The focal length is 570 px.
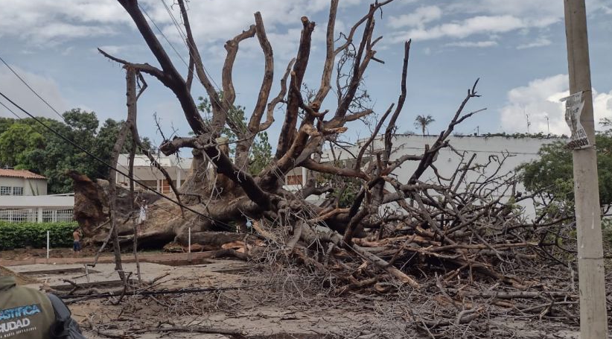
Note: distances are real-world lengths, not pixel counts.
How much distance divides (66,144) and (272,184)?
28335 mm

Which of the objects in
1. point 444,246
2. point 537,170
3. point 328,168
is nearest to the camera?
point 444,246

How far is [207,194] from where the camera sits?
16.0 m

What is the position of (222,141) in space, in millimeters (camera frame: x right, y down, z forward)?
(-1524, -519, 10383)

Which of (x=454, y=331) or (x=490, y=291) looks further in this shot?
(x=490, y=291)

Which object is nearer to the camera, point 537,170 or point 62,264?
point 62,264

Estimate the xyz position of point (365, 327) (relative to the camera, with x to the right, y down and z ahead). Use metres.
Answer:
(0.70, 1.84, 6.64)

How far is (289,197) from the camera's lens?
12.8 metres

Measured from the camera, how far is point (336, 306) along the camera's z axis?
833cm

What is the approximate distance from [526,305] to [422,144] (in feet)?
68.9

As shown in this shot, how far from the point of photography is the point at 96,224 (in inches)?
744

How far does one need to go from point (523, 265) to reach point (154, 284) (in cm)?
603

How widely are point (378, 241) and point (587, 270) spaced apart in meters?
6.12

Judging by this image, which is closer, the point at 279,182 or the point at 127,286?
the point at 127,286

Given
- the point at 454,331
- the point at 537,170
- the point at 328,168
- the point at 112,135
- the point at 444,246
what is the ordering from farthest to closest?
the point at 112,135 > the point at 537,170 > the point at 328,168 > the point at 444,246 > the point at 454,331

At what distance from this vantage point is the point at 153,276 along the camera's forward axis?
439 inches

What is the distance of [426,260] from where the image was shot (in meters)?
9.62

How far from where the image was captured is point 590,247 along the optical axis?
453 cm

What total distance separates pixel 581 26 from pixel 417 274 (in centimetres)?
592

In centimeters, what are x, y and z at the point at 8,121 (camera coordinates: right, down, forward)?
(-2489, -399, 4694)

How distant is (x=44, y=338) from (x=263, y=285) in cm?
666

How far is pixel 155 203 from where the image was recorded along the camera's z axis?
61.9 ft

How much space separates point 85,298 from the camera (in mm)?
6358
